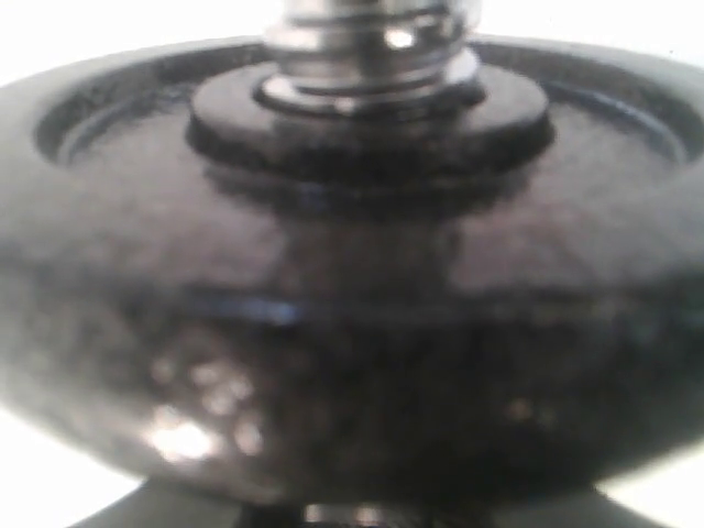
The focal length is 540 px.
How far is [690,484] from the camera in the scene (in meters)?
0.159

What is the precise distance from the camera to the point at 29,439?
237 millimetres

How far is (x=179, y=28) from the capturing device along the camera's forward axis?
21.6 centimetres

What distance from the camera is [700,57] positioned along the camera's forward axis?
16.2 centimetres

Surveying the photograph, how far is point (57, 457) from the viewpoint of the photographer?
0.757ft

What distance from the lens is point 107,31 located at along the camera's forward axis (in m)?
0.228

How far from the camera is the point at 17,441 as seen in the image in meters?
0.238

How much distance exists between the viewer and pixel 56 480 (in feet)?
0.756

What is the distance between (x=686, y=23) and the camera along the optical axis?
16.2 centimetres
